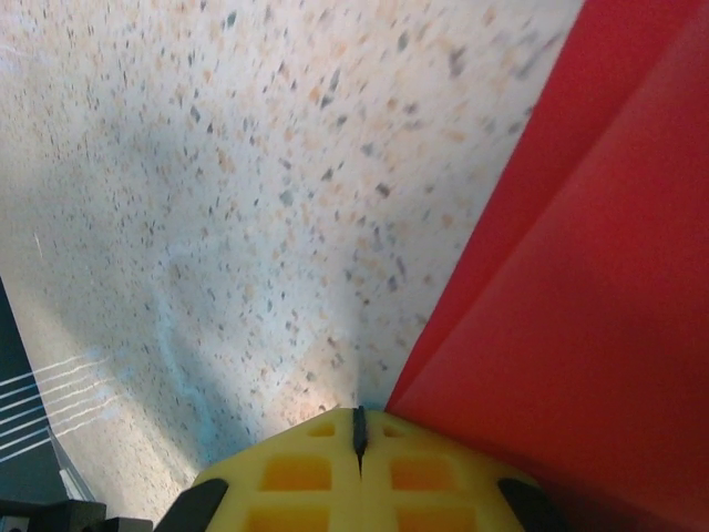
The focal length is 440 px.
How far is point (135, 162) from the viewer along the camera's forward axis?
14.7 cm

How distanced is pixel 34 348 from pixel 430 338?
58.8 cm

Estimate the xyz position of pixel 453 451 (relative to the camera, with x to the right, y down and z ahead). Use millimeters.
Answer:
(16, 30, 71)

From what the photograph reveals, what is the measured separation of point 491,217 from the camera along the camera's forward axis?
62 millimetres

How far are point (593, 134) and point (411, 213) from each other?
29mm

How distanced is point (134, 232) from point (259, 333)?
3.25 inches

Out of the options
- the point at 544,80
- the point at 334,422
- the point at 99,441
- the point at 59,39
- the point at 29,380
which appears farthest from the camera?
the point at 29,380

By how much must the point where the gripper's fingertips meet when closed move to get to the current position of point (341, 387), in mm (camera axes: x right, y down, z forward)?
(-5, -8, 5)

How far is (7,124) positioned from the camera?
282mm

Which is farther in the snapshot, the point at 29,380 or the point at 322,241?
the point at 29,380

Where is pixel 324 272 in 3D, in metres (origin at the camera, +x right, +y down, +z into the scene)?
(-0.007, 0.000, 0.092)

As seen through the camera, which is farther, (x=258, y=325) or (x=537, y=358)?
(x=258, y=325)

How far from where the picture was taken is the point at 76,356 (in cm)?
32.6

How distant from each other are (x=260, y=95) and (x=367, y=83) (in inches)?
1.19

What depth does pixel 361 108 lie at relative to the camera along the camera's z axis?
0.07 m

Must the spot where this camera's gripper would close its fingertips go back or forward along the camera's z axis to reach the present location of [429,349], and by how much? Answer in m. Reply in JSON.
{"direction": "back", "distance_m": 0.017}

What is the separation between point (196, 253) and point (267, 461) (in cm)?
8.1

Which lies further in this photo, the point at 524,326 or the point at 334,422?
the point at 334,422

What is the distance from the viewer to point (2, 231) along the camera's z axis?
0.44 m

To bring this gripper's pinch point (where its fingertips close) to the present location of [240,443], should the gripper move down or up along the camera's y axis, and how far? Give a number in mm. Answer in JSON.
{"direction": "down", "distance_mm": 25}

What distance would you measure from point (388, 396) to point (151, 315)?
12.9cm

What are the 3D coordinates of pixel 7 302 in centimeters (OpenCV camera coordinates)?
(-47.4, 4.3, 58.3)

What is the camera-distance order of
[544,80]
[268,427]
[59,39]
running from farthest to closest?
1. [59,39]
2. [268,427]
3. [544,80]

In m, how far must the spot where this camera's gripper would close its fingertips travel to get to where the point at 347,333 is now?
0.02

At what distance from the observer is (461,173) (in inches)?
2.50

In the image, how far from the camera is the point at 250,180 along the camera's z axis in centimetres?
10.2

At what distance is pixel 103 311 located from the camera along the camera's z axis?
233 millimetres
